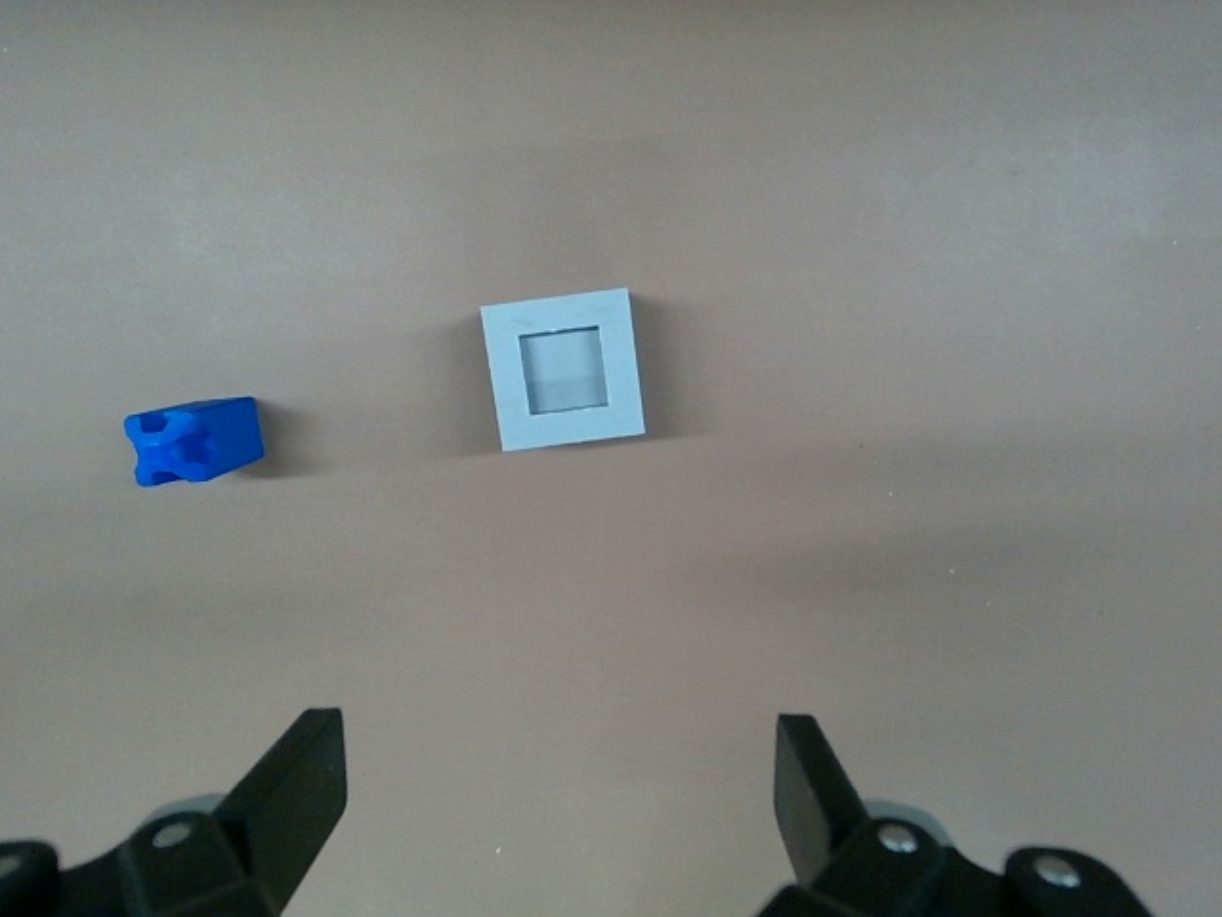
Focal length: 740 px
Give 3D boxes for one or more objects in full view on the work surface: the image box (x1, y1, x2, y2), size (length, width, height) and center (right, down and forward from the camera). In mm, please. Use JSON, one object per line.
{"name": "blue plastic block", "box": [124, 397, 263, 487], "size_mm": [50, 47, 89], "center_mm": [-274, -15, 495]}

